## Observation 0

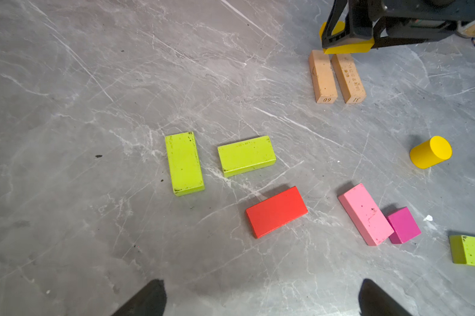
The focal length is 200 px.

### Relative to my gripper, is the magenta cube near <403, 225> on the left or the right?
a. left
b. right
b

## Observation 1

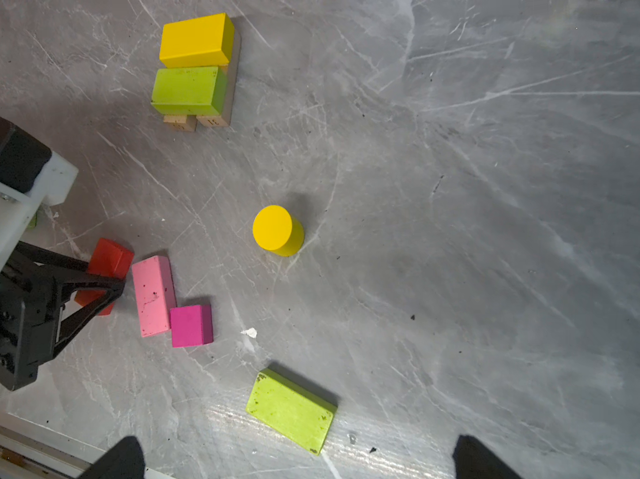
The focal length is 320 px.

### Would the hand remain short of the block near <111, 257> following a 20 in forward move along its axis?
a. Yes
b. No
b

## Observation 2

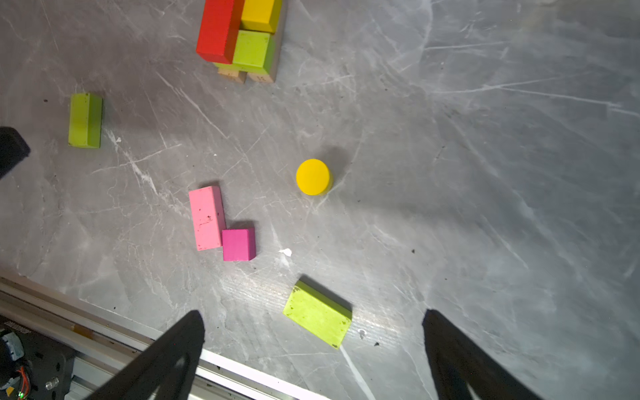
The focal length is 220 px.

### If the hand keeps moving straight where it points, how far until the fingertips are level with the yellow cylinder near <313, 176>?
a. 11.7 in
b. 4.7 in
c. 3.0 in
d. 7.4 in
b

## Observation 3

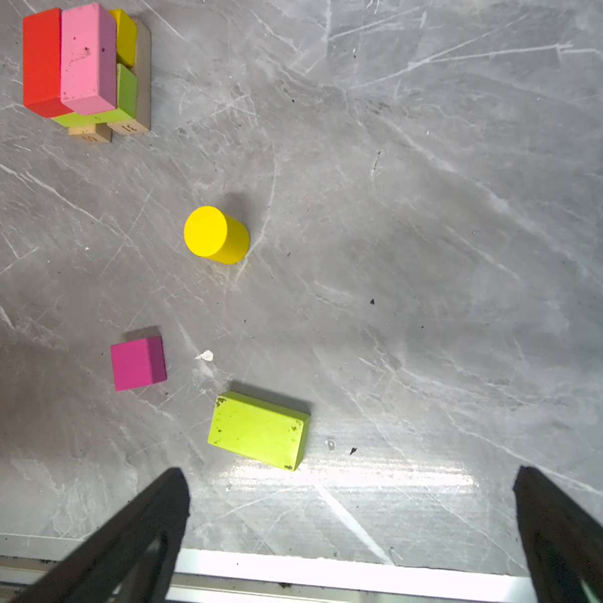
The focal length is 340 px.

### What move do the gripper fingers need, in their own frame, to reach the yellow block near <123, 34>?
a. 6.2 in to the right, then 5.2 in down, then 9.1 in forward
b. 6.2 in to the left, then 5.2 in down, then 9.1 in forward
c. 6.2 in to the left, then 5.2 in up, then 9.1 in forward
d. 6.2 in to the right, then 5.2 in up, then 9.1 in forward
c

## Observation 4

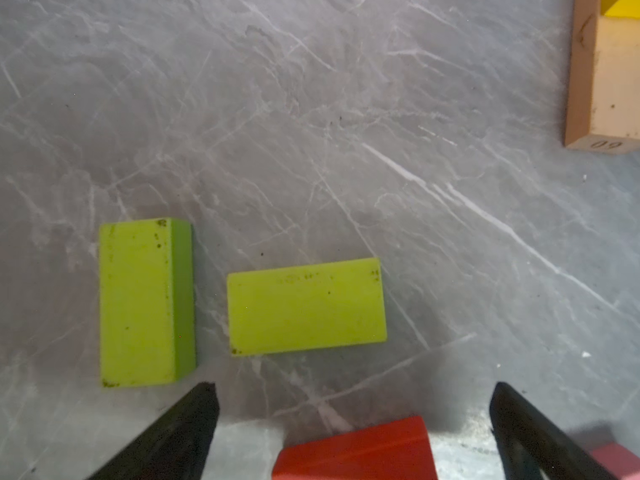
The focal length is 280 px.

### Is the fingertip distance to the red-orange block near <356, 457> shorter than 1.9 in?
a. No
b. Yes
b

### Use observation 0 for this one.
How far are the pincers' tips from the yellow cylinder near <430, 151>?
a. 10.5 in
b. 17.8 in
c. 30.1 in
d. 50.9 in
a

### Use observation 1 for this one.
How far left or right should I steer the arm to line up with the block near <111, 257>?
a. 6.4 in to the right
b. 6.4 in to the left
b

